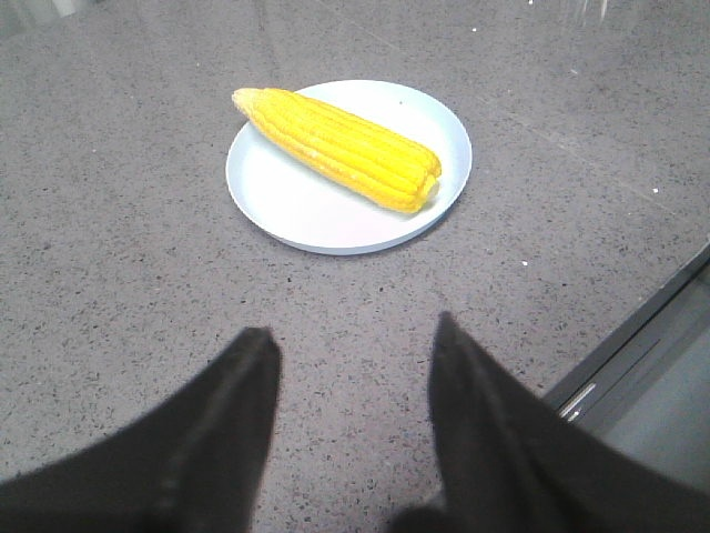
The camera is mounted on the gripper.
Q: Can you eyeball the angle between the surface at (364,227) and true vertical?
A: 89 deg
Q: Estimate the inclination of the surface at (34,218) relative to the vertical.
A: 90 deg
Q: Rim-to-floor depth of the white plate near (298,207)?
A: 0.015 m
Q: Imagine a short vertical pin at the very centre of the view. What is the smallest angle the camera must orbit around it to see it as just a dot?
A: 37 deg
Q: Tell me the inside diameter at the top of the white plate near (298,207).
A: 0.176 m
